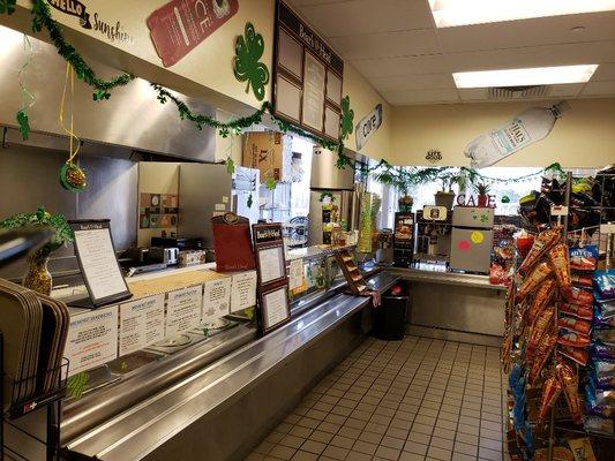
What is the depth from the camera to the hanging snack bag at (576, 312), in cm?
225.4
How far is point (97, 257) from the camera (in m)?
1.64
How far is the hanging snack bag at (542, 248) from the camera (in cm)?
247.1
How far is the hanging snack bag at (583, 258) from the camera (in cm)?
227.3
